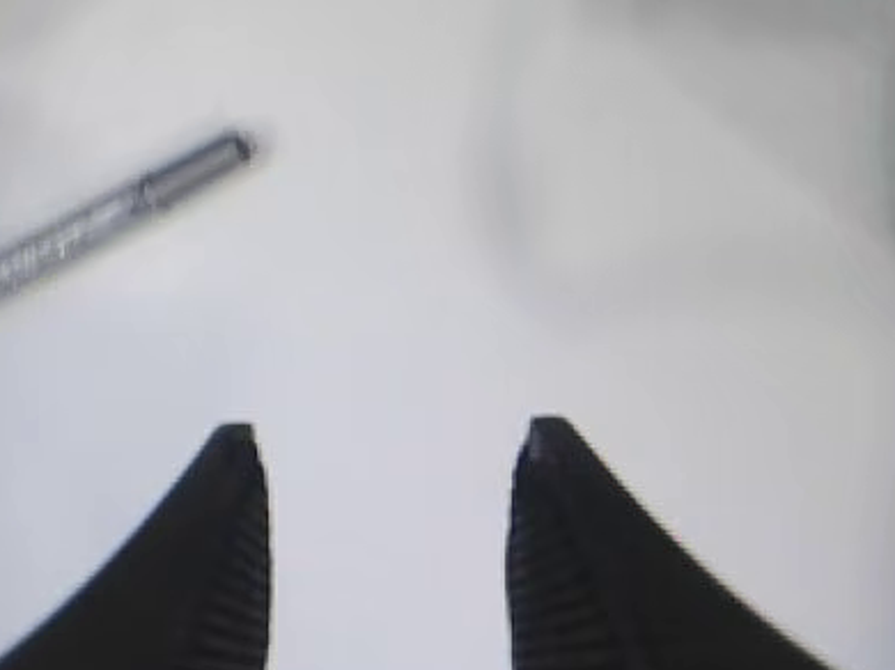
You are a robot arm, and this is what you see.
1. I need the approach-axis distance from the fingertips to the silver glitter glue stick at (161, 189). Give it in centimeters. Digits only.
21.5
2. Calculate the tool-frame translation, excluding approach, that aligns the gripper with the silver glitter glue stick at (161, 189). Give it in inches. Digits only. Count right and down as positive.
(-2.5, 2.4)
